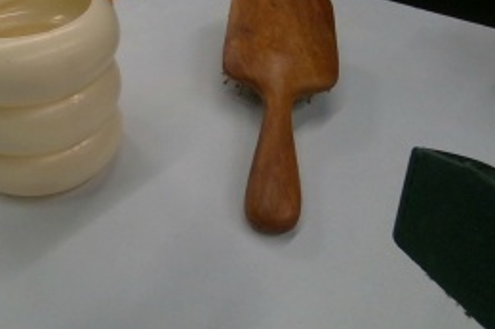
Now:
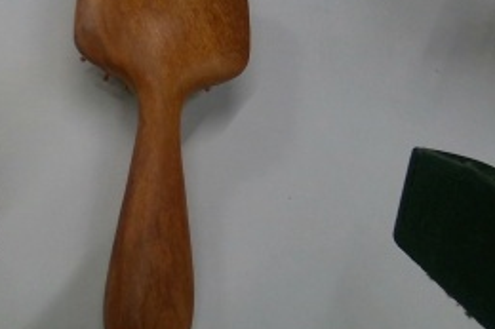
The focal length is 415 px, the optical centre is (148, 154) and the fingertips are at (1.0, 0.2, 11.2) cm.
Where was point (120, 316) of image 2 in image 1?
[256, 200]
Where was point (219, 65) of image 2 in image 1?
[318, 80]
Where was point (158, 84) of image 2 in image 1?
[278, 88]
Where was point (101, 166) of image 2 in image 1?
[238, 140]
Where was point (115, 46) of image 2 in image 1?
[249, 68]
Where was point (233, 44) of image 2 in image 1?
[326, 69]
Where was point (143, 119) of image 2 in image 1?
[267, 107]
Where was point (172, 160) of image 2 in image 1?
[287, 129]
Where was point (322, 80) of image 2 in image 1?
[399, 102]
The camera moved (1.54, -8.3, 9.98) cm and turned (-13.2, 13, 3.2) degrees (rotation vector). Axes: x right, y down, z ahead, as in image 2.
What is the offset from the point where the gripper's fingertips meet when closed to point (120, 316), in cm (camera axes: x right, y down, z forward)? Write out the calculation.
Match in image 1: (256, 200)
Lens distortion: small
With the camera's turn undone = (256, 200) rotated by (13.2, -13, -3.2) degrees = (159, 100)
Parallax in y = 100 - 316 = -216 px
Pixels from centre = 100 - 154 = -54 px
Depth = (focal length * move down - pixels from centre * move ahead) / parallax = (415 * (-8.3) - (-54) * 9.98) / (-216) = (-3444.5 - (-538.92)) / (-216) = -2905.58 / (-216) = 13.5 cm
Right of the camera = (x - centre x) * depth / focal length = (120 - 148) * 13.5 / 415 = -0.9 cm
Down from the camera = (y - centre y) * depth / focal length = (316 - 154) * 13.5 / 415 = 5.3 cm
Offset = (right, down, depth) - fingertips = (-0.9, 5.3, 13.5) - (1.0, 0.2, 11.2) = (-1.9, 5.1, 2.3) cm
Would the fingertips close on that exact spot? no
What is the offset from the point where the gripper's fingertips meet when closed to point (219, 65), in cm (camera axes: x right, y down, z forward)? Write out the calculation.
Match in image 1: (318, 80)
Lens distortion: small
With the camera's turn undone = (318, 80) rotated by (13.2, -13, -3.2) degrees = (216, -24)
Parallax in y = -24 - 65 = -89 px
Pixels from centre = -24 - 154 = -178 px
Depth = (focal length * move down - pixels from centre * move ahead) / parallax = (415 * (-8.3) - (-178) * 9.98) / (-89) = (-3444.5 - (-1776.44)) / (-89) = -1668.06 / (-89) = 18.7 cm
Right of the camera = (x - centre x) * depth / focal length = (219 - 148) * 18.7 / 415 = 3.2 cm
Down from the camera = (y - centre y) * depth / focal length = (65 - 154) * 18.7 / 415 = -4.0 cm
Offset = (right, down, depth) - fingertips = (3.2, -4.0, 18.7) - (1.0, 0.2, 11.2) = (2.2, -4.2, 7.5) cm
Would the fingertips close on that exact spot? no
